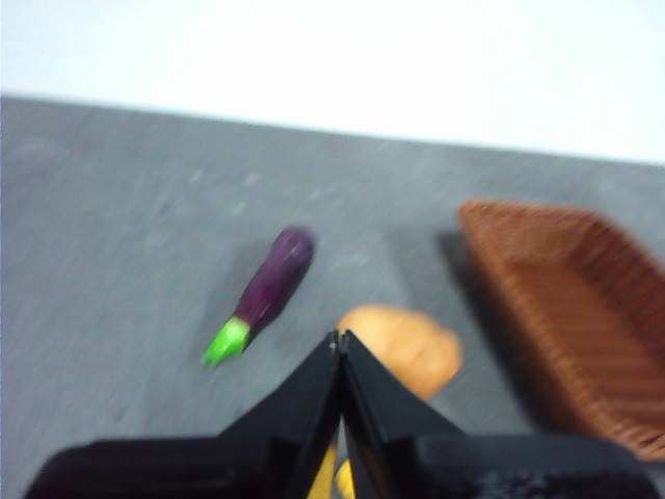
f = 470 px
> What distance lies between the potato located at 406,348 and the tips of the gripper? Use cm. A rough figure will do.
20 cm
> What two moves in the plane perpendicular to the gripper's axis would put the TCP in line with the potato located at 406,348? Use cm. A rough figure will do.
right: 5 cm, then down: 10 cm
